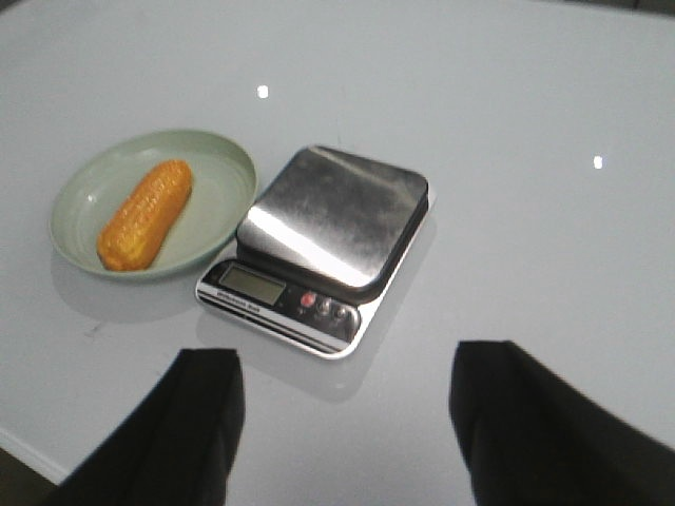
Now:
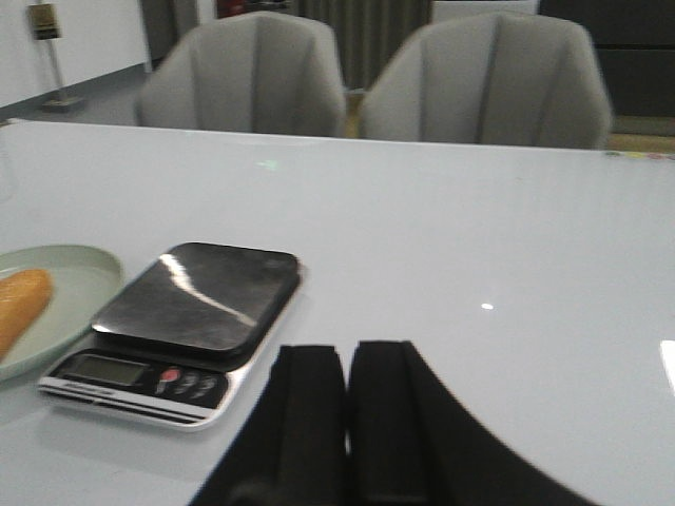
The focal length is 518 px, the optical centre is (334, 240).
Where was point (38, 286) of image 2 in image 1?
[181, 180]
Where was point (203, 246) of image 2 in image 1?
[328, 152]
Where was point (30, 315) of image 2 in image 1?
[176, 210]
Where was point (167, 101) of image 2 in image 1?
out of view
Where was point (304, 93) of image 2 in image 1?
out of view
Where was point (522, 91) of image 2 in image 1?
out of view
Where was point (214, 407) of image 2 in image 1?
[347, 341]
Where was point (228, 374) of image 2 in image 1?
[359, 308]
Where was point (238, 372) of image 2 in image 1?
[368, 307]
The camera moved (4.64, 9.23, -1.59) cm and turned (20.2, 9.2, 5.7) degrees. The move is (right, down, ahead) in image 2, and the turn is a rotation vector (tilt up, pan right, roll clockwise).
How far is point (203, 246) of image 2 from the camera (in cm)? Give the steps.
In image 1: (328, 152)
Lens distortion: small
Corrected for the turn = (328, 152) rotated by (-20.2, -9.2, -5.7) degrees = (243, 342)
Disparity in y = 342 - 246 = 96 px
Pixels from centre = 342 - 240 = 102 px
Depth = (focal length * move down - pixels from centre * move ahead) / disparity = (518 * 9.23 - 102 * (-1.59)) / 96 = (4781.14 - (-162.18)) / 96 = 4943.32 / 96 = 51.5 cm
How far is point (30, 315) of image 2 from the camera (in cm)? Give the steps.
In image 1: (176, 210)
Lens distortion: small
Corrected for the turn = (176, 210) rotated by (-20.2, -9.2, -5.7) degrees = (75, 425)
Disparity in y = 425 - 315 = 110 px
Pixels from centre = 425 - 240 = 185 px
Depth = (focal length * move down - pixels from centre * move ahead) / disparity = (518 * 9.23 - 185 * (-1.59)) / 110 = (4781.14 - (-294.15)) / 110 = 5075.29 / 110 = 46.1 cm
